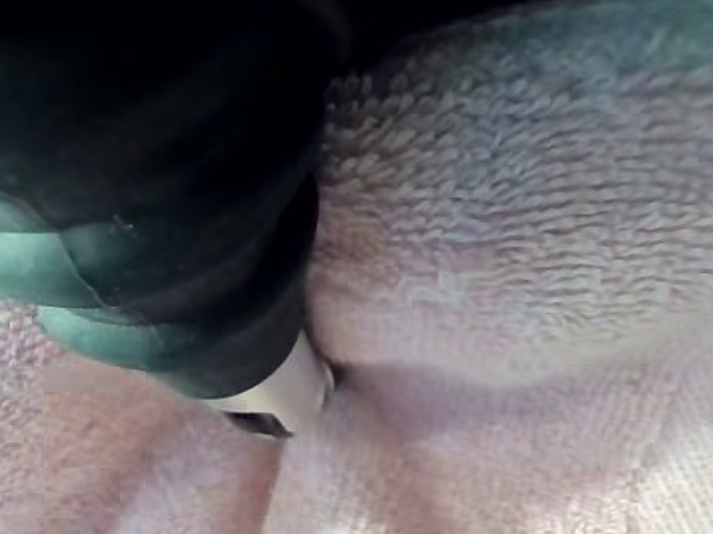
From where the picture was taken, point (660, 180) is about 0.09 meters away.
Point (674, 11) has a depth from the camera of 0.07 meters.
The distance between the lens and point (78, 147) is 0.04 meters.
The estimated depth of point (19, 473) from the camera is 0.08 meters.
